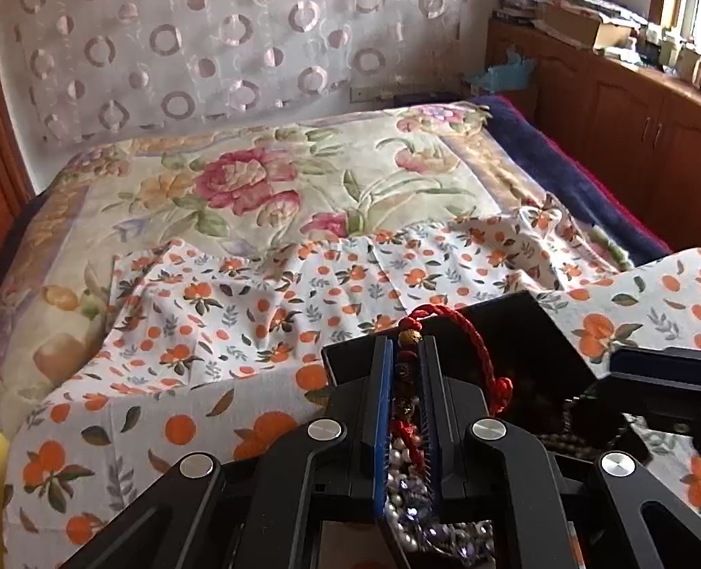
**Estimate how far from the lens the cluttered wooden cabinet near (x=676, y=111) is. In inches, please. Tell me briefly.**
Approximately 37.5 inches.

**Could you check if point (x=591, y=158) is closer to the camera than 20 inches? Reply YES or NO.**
NO

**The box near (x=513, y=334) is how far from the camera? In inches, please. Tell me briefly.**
9.3 inches from the camera.

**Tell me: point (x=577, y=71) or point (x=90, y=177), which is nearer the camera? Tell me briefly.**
That would be point (x=90, y=177).

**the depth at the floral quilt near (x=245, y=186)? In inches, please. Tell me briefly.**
37.6 inches.

